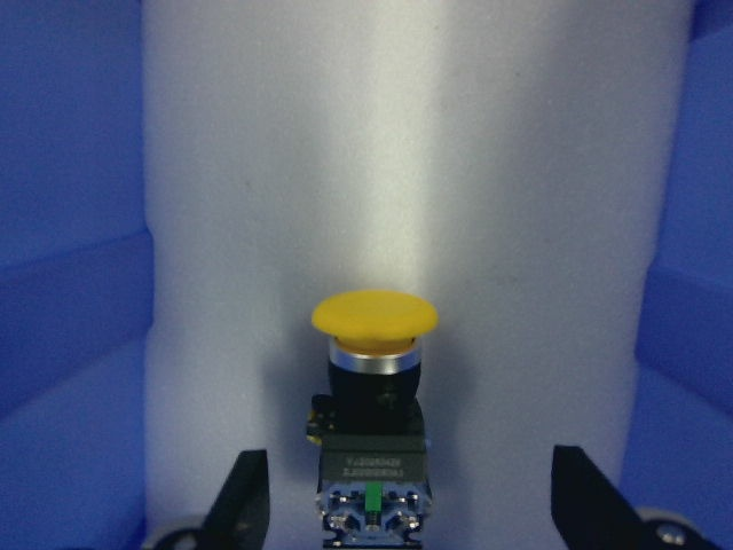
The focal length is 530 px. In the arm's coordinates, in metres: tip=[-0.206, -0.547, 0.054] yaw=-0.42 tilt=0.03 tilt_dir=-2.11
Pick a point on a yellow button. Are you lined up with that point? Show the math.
Yellow button: at (370, 321)
Where the gripper would land: (409, 470)
Error right in the picture ≈ -0.011 m
Error up in the picture ≈ 0.042 m
Picture right, in the arm's axes = (cos(yaw), sin(yaw)) = (cos(-0.42), sin(-0.42)) = (0.913, -0.408)
Picture up, in the arm's axes = (-sin(yaw), cos(yaw)) = (0.408, 0.913)
Move = error right * picture right + error up * picture up = -0.011 * (0.913, -0.408) + 0.042 * (0.408, 0.913) = (0.007, 0.043) m
New position = tip + move = (-0.206, -0.547) + (0.007, 0.043) = (-0.199, -0.504) m
Length of the move = sqrt(0.007^2 + 0.043^2) = 0.044 m
Lined up (within 0.02 m)? 0.044 >= 0.02, so no
